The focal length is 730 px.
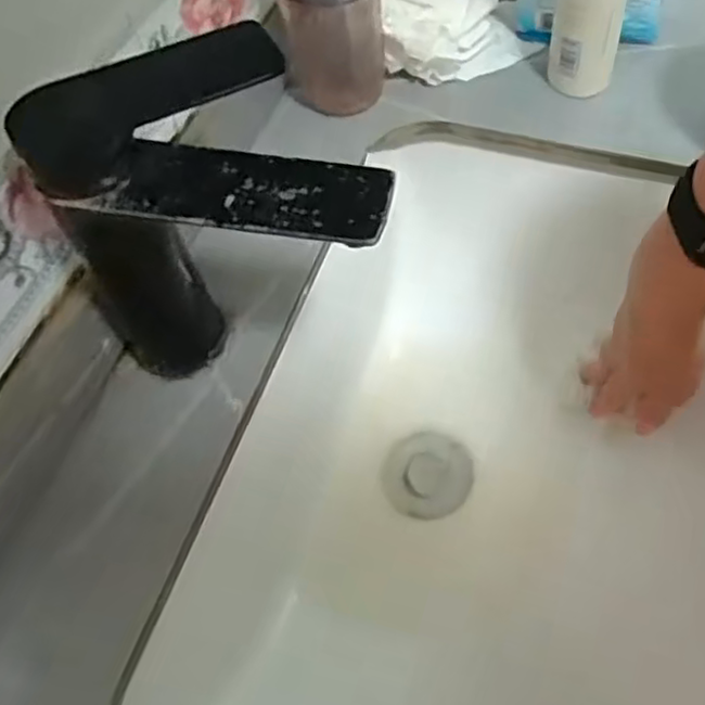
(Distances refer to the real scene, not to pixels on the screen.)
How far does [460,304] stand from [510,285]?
4.3 cm

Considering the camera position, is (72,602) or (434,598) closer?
(72,602)

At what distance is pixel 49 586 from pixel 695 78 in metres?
0.544

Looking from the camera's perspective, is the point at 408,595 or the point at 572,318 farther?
the point at 572,318

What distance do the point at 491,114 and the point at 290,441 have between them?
285mm

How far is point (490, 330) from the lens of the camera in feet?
1.900

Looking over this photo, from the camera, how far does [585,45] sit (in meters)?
0.477

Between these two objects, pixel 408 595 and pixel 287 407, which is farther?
pixel 287 407

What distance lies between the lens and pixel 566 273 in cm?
57.0

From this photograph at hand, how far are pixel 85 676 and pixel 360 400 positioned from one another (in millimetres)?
238

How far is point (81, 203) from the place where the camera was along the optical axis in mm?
330

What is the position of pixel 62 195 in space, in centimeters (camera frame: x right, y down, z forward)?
(-11.7, -7.0, 33.2)

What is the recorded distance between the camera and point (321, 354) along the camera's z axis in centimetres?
57.2

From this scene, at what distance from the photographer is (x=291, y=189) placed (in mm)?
323

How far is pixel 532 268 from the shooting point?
1.887 feet

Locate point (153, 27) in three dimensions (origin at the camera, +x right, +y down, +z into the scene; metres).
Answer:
(-0.112, -0.192, 0.429)

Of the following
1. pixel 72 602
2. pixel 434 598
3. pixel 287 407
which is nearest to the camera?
pixel 72 602

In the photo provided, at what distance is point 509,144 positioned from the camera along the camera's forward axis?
526mm

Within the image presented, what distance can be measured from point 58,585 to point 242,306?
0.164 meters

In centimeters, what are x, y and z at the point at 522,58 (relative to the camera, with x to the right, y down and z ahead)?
(13.9, -24.3, 55.1)

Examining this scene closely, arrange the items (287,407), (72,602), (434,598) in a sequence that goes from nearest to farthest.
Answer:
(72,602) < (434,598) < (287,407)

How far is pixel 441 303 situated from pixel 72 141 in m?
0.324

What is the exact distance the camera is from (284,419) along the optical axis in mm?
563
